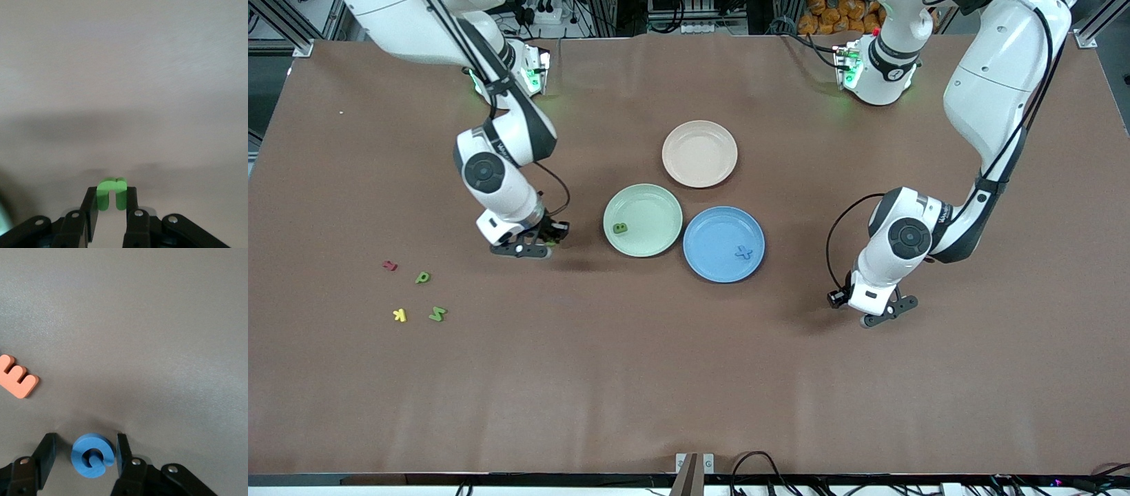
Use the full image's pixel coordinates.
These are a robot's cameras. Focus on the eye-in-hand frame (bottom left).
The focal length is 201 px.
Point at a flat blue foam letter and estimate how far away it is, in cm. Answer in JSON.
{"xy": [92, 455], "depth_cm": 15.2}
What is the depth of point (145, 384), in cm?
15.3
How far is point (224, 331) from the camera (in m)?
0.15
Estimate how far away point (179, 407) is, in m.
0.15
